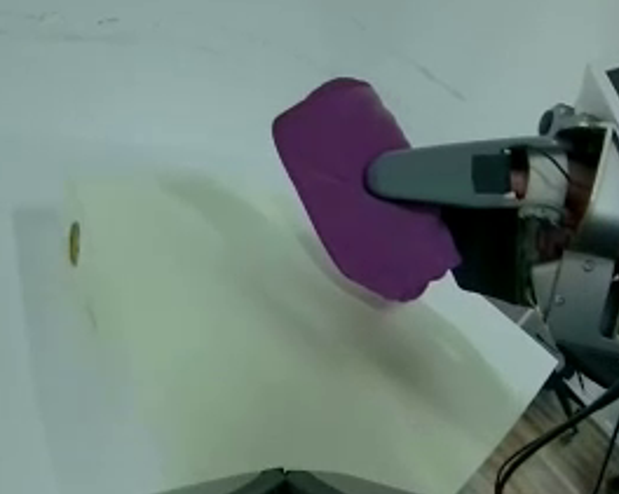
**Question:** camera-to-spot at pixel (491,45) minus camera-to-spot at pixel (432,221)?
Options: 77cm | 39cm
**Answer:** 77cm

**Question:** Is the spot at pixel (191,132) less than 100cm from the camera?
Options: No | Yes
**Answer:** Yes

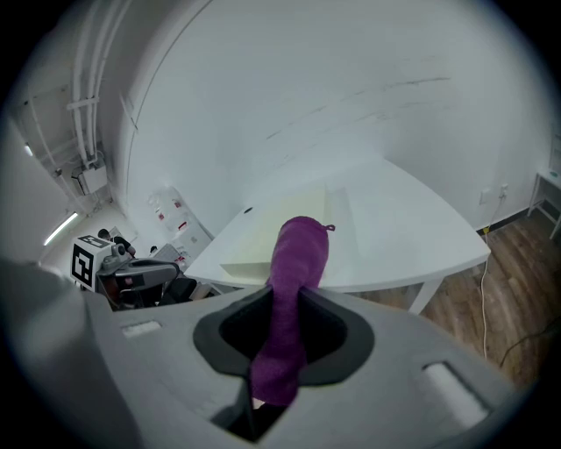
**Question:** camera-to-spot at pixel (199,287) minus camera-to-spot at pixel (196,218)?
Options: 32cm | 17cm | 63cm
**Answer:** 32cm

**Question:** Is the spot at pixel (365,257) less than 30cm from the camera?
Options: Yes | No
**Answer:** Yes

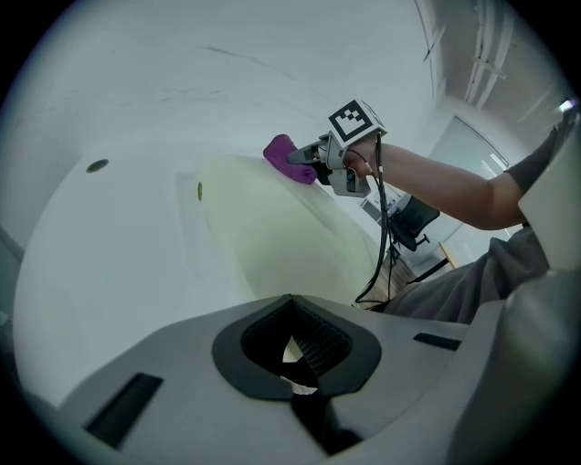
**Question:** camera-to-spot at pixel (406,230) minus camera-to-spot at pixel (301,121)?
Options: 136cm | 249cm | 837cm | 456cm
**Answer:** 136cm

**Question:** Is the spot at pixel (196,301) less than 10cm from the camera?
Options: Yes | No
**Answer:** No

